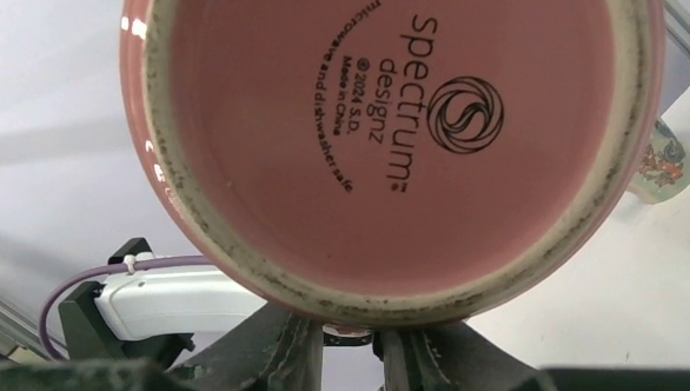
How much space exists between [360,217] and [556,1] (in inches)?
1.98

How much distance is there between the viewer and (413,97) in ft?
0.298

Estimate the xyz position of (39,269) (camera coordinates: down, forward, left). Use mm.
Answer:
(124, 861, 513)

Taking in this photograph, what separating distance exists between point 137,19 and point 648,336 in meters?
0.526

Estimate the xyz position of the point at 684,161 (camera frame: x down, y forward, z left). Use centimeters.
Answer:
(-3.9, 57.2, -39.2)

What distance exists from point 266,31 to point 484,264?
0.058 m

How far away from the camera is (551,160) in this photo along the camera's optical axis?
9.2 centimetres

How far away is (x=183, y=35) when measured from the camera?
0.085m

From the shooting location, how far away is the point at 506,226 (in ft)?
0.312

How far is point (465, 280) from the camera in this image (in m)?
0.096

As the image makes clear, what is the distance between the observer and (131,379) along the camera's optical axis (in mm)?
35

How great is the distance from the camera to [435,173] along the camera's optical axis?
94 mm

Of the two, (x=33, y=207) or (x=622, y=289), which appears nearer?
(x=622, y=289)

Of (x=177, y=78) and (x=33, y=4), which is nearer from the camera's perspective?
(x=177, y=78)

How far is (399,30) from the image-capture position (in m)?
0.088

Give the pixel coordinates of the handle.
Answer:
(351, 335)

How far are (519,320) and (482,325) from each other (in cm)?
8.1
